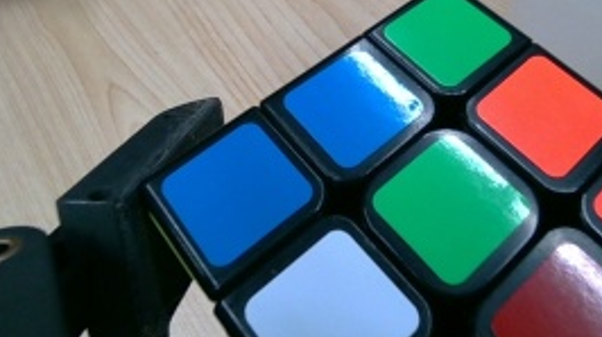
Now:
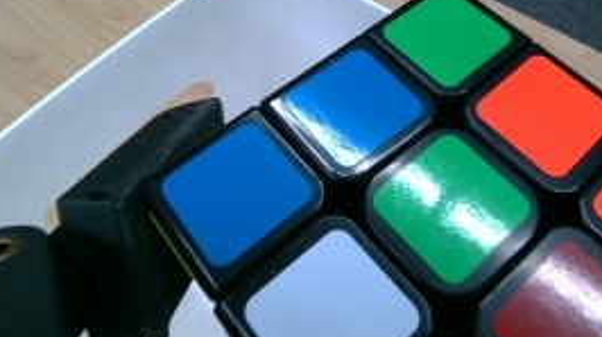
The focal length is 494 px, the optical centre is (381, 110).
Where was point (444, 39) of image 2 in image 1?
moved
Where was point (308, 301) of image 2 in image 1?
moved
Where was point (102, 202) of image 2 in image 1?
on the gripper
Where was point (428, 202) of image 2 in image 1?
moved
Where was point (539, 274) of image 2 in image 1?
moved
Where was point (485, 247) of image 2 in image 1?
moved
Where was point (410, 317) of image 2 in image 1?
moved
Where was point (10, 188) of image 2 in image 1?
out of view
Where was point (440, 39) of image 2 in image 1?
moved
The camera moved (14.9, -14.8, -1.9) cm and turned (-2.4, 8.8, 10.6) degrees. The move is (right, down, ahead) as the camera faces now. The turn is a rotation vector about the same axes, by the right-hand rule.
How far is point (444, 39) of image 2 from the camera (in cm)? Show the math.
In image 1: it moved, so can't triangulate
Depth by eye ≈ 8.1 cm
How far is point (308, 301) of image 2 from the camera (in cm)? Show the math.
In image 1: it moved, so can't triangulate
Depth by eye ≈ 6.2 cm
